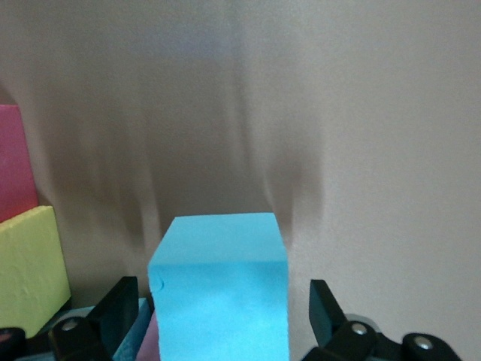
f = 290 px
Operator: Which way to the yellowish block at pixel (34, 282) from the tool tip, left or right?
Robot: left
Operator: In the end effector frame, what up/down move lines me up with the pink block at pixel (19, 198), in cm? No need to be exact. Number only. Count up as positive.
Robot: +5
Operator: The pink block at pixel (19, 198): left or right of the hand?
Robot: left
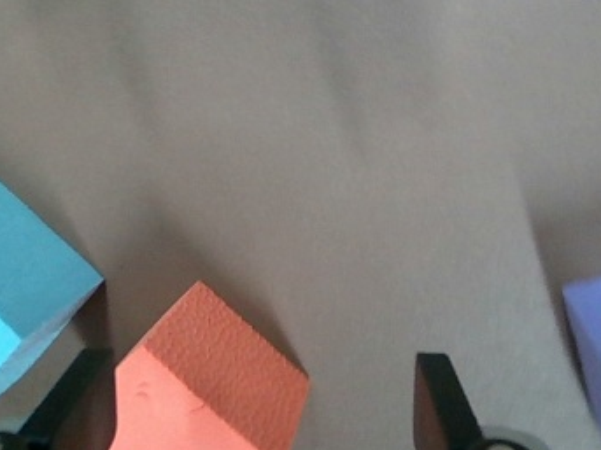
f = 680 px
Operator: Which way to the orange block at pixel (209, 398) from the tool tip, left or right?
Robot: left
